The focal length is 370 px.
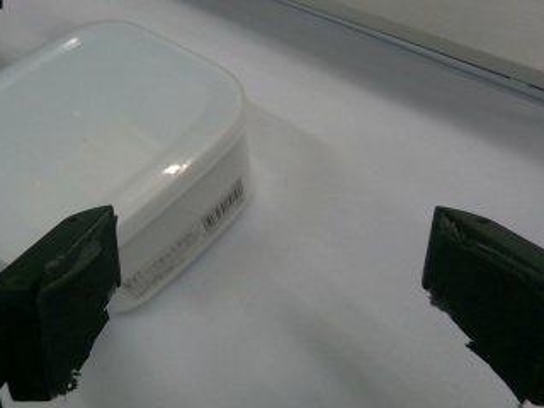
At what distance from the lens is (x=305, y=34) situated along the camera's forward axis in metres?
0.272

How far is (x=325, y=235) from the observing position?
0.597 ft

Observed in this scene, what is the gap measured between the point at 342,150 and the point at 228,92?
8.6cm

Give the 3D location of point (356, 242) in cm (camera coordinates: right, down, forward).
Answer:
(3.9, 1.8, 17.9)

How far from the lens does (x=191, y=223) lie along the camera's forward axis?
0.516 feet

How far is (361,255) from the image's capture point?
0.573ft

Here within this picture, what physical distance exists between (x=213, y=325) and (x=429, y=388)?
0.288 feet

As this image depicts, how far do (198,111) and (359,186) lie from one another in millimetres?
94

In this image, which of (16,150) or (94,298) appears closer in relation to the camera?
(94,298)

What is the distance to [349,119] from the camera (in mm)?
222

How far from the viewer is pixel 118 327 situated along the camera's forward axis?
0.164 meters

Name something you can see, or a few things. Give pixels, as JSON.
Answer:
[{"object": "container", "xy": [92, 128]}]

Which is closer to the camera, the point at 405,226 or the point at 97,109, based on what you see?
the point at 97,109

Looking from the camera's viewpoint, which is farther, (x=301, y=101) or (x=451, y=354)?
(x=301, y=101)

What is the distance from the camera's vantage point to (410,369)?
14.7 cm

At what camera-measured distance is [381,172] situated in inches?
7.87

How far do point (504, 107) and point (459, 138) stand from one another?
0.114 feet

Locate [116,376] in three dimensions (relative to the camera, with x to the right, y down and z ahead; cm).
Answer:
(-6.6, 7.4, 15.2)
